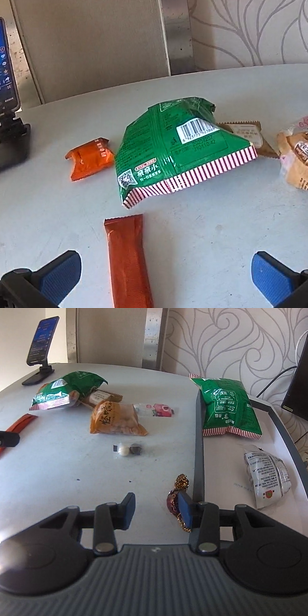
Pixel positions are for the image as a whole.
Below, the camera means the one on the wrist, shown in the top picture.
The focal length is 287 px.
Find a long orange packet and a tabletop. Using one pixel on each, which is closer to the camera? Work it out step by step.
Long orange packet: pixel (129, 273), depth ≈ 18.8 cm
Tabletop: pixel (244, 224), depth ≈ 22.4 cm
Comparison: 18.8 < 22.4
Closer: long orange packet
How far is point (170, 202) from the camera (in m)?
0.253
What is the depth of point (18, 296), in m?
0.075
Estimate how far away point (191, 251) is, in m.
0.212
